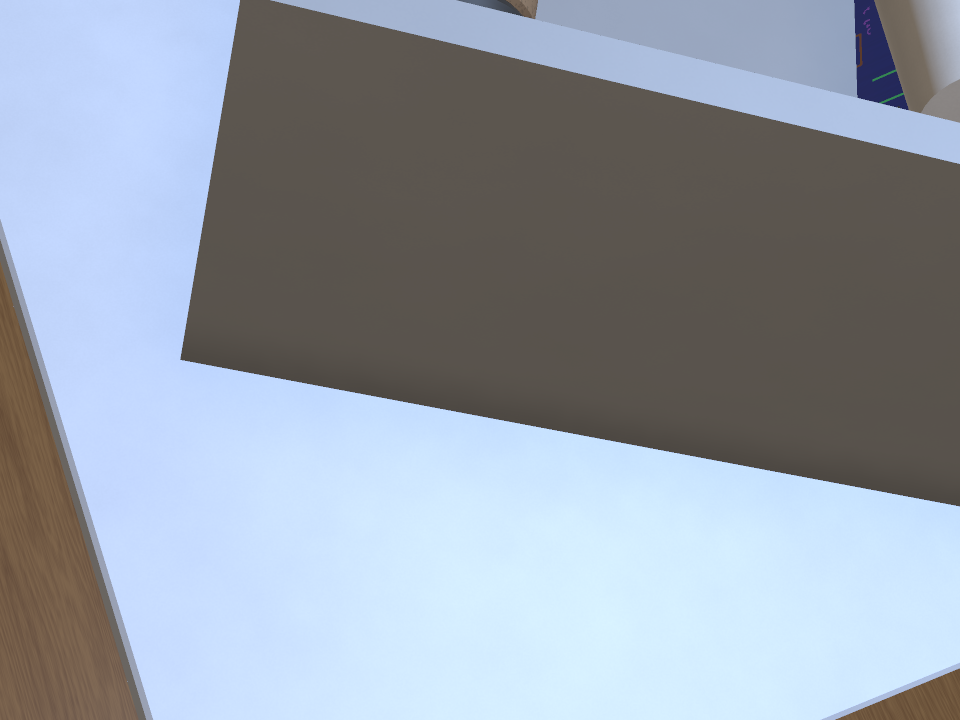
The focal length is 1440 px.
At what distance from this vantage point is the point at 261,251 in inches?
18.35

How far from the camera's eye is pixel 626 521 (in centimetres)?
56.5

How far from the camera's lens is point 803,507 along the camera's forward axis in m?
0.588

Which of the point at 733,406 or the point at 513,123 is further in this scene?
the point at 733,406

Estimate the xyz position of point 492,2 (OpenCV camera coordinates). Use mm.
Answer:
(4, -121, 489)

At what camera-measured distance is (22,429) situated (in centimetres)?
147.0

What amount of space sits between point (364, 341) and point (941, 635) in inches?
10.37

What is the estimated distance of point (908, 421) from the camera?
21.15 inches

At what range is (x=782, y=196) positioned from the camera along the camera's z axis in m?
0.411

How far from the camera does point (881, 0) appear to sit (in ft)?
1.851

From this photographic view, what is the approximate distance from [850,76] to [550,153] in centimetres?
33.6

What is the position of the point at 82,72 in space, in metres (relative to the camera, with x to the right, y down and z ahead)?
(-0.162, -0.117, 0.586)

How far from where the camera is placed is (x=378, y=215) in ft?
1.443

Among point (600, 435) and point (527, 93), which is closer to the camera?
point (527, 93)

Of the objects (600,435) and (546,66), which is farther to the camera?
(600,435)

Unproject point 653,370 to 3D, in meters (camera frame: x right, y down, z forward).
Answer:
(0.062, 0.004, 0.518)

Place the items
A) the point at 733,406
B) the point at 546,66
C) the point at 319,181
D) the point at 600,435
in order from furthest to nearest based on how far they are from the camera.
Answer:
1. the point at 600,435
2. the point at 733,406
3. the point at 319,181
4. the point at 546,66

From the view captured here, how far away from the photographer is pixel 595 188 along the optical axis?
1.364 ft

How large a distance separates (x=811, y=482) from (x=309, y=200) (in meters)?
0.265

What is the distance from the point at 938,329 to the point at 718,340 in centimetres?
7.2

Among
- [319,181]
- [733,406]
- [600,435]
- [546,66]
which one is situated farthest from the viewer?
[600,435]

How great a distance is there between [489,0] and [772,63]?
0.234 metres

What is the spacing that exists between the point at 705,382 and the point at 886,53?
20.6 cm
